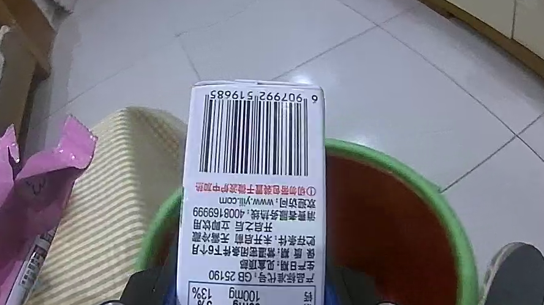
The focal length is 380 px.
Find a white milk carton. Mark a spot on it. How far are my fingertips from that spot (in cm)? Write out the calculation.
Where the fingertips would meet: pixel (251, 253), depth ≈ 12.9 cm
White milk carton: pixel (252, 224), depth ≈ 9.1 cm
Ahead = object depth − fingertip depth = 9.1 − 12.9 = -3.8 cm
Right of the fingertips ≈ 0.0 cm
Down from the fingertips ≈ -1.8 cm
Distance = √(ahead² + right² + down²) = √((-3.8)² + 0.0² + (-1.8)²) = 4.2 cm
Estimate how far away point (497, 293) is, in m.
0.511
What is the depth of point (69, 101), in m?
1.542
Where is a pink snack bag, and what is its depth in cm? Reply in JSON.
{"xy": [18, 202], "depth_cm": 13.5}
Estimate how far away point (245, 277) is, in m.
0.088
